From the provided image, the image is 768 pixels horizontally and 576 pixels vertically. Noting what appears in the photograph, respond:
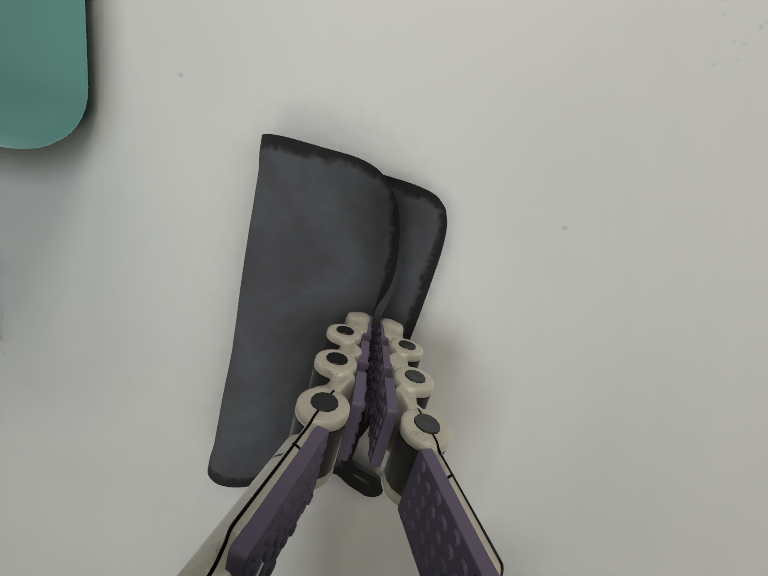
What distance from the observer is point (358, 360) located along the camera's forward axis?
0.12m

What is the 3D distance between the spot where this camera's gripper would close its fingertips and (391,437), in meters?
0.05

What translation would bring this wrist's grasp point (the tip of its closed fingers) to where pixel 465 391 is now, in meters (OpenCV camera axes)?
(0.054, 0.031, 0.035)

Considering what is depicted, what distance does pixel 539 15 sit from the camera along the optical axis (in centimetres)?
14.2

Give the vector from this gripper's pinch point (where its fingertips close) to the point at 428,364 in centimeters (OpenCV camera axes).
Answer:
(3.2, 1.4, 3.1)

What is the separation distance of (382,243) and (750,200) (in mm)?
191

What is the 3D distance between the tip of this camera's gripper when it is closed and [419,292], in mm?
41

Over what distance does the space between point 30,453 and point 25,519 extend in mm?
51

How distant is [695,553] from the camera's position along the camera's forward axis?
0.21 meters

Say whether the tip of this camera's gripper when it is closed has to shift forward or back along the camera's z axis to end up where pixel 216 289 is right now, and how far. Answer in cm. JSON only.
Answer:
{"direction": "forward", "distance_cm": 2.1}

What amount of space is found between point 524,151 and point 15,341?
29.2 cm

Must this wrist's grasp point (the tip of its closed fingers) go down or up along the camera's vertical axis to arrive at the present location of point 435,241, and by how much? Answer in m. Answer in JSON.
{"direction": "up", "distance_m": 0.054}

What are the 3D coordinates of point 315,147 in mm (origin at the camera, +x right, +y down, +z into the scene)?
(-29, -59, 130)

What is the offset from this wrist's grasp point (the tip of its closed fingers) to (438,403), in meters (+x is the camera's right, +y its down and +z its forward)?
(0.039, 0.038, 0.036)

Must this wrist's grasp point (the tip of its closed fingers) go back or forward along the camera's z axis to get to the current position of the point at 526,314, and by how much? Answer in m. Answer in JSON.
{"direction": "forward", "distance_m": 0.025}

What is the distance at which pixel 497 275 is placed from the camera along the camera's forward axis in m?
0.17

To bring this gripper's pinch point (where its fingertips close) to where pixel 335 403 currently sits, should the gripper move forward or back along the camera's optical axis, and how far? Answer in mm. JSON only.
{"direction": "back", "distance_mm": 60}

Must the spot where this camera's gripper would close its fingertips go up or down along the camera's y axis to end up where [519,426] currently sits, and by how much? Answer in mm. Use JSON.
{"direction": "down", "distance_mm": 53}

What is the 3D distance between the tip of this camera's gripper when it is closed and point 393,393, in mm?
47

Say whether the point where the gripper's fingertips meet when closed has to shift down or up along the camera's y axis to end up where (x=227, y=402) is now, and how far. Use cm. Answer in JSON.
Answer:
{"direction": "down", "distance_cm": 2.7}
